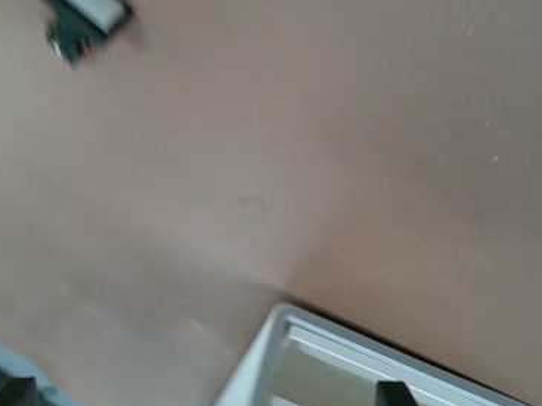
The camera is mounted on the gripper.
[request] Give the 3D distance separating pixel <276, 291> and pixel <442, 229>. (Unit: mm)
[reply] 162 mm.
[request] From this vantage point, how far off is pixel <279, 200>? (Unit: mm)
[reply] 427 mm.
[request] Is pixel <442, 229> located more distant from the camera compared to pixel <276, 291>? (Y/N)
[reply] N.
